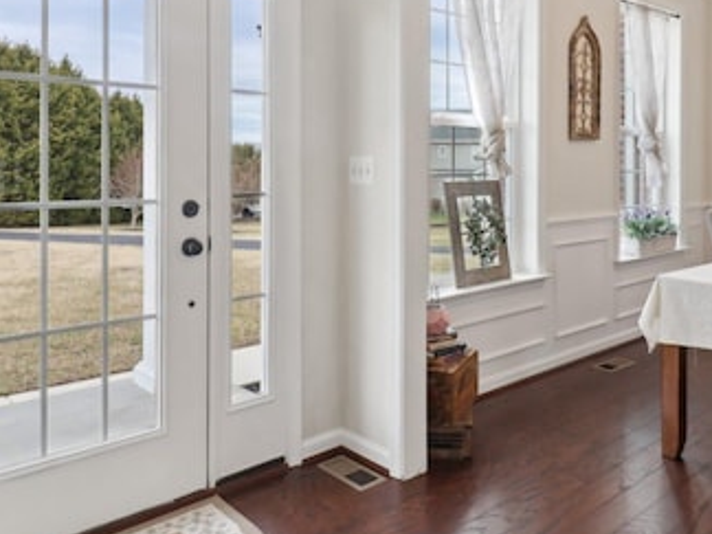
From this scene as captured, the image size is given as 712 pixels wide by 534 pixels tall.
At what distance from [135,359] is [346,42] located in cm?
152

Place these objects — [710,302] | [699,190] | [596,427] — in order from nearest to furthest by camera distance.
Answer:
[710,302] → [596,427] → [699,190]

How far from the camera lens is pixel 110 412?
8.44 feet

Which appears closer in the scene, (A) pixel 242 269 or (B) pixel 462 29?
(A) pixel 242 269

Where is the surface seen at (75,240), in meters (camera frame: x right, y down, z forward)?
(-0.93, -0.10, 2.42)

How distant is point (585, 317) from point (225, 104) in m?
2.87

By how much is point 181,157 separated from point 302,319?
0.86m

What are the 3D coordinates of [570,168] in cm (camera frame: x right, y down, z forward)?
(137, -63, 423)

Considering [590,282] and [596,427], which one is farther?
[590,282]

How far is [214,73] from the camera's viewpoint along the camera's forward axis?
2615mm

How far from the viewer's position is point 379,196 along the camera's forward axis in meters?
2.85

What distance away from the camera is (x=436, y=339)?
316 centimetres

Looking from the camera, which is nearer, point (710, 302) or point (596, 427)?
point (710, 302)

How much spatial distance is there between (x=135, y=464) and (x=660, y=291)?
2.19m

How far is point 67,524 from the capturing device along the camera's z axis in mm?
2486

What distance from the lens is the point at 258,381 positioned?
294 centimetres

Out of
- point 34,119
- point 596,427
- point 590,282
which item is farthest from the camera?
point 590,282

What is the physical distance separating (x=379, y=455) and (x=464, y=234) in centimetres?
136

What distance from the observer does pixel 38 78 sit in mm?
2275

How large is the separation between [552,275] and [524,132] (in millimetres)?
898

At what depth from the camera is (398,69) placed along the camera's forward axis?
8.72 feet

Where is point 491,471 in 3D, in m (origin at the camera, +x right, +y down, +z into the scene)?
(0.57, 0.84, 2.93)

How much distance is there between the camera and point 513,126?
157 inches
